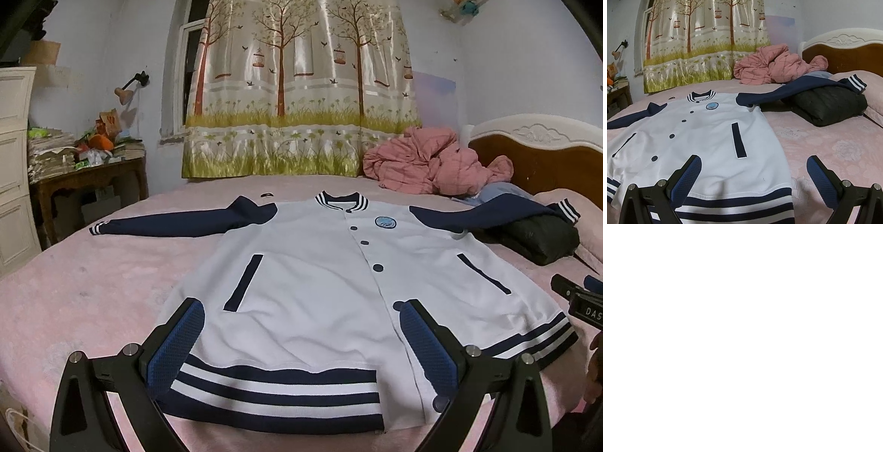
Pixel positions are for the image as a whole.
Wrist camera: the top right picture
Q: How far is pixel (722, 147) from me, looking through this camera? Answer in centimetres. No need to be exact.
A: 25cm.
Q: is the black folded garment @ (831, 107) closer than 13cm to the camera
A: No.
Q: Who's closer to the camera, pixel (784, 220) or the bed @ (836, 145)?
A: Pixel (784, 220) is nearer the lens.
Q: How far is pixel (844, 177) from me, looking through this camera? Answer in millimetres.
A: 139mm from the camera.
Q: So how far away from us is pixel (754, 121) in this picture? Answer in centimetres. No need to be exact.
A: Estimated at 33cm.
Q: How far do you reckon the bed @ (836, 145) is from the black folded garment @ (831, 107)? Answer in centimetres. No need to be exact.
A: It comes to 12cm.
